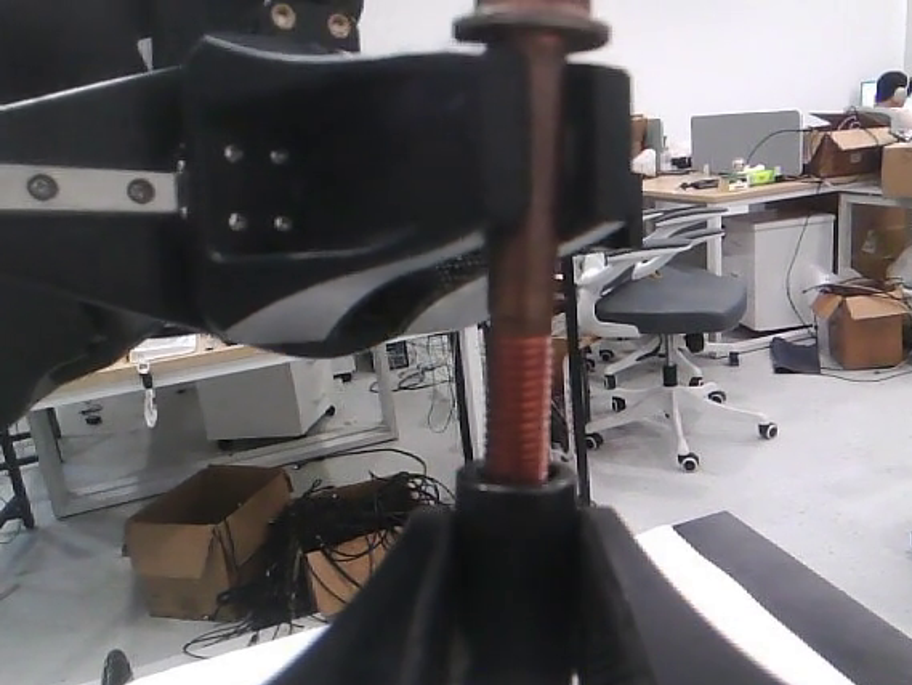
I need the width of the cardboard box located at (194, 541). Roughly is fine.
Best guess: 32 centimeters.
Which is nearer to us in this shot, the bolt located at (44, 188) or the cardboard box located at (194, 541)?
The bolt, by the look of it.
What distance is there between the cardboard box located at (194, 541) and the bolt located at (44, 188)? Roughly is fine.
~189 centimeters
